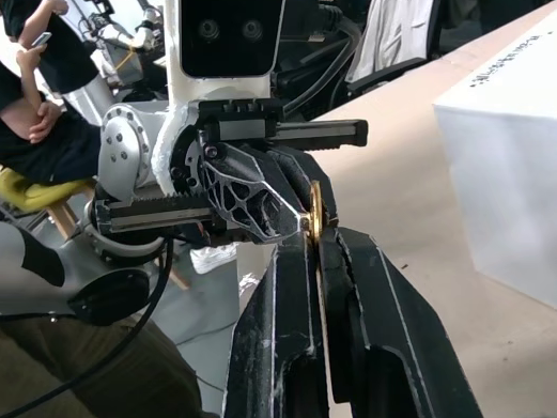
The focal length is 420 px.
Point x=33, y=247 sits 317 millimetres from the camera.
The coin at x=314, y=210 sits 97 millimetres from the camera.
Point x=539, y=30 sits 263 millimetres from the camera.
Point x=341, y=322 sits 70 millimetres from the camera.
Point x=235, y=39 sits 173 millimetres from the camera.
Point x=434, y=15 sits 1079 millimetres from the camera.
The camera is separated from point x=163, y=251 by 382 millimetres.
